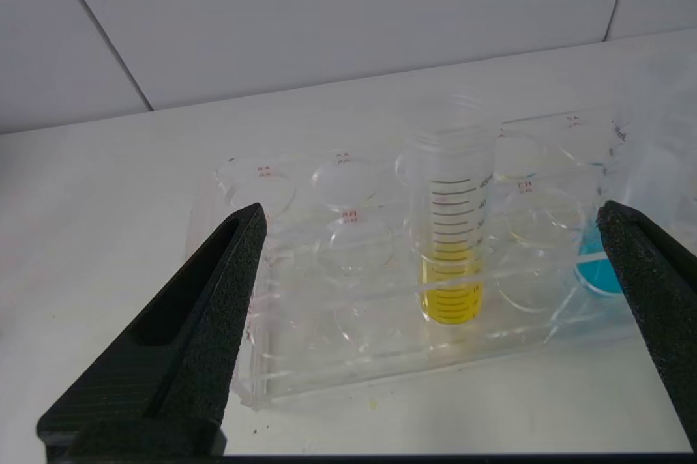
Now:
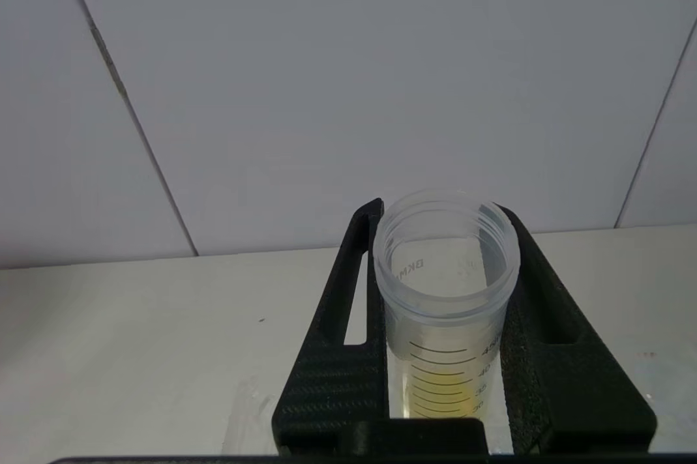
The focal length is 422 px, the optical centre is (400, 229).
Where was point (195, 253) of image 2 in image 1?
[149, 108]
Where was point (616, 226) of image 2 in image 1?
[606, 39]
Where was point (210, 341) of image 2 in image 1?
[179, 185]
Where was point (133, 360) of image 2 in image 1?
[100, 210]
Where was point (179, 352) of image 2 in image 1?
[147, 198]
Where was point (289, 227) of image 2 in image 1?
[248, 66]
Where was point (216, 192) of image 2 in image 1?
[157, 24]
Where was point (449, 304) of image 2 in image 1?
moved
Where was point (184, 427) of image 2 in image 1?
[162, 261]
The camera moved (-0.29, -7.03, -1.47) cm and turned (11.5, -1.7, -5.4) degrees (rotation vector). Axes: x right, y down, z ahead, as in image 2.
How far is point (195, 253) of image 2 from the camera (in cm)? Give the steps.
In image 1: (149, 108)
Lens distortion: small
Corrected for the turn = (149, 108) rotated by (-11.5, 1.7, 5.4) degrees = (183, 176)
Parallax in y = 176 − 253 = -77 px
Pixels from centre = 176 − 229 = -53 px
Depth = (focal length × move down − pixels from centre × move ahead) ÷ parallax = (422 × (-7.03) − (-53) × (-1.47)) ÷ (-77) = (-2966.66 − 77.91) ÷ (-77) = -3044.57 ÷ (-77) = 39.5 cm
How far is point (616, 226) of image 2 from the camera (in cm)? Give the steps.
In image 1: (606, 39)
Lens distortion: small
Corrected for the turn = (606, 39) rotated by (-11.5, 1.7, 5.4) degrees = (621, 151)
Parallax in y = 151 − 226 = -75 px
Pixels from centre = 151 − 229 = -78 px
Depth = (focal length × move down − pixels from centre × move ahead) ÷ parallax = (422 × (-7.03) − (-78) × (-1.47)) ÷ (-75) = (-2966.66 − 114.66) ÷ (-75) = -3081.32 ÷ (-75) = 41.1 cm
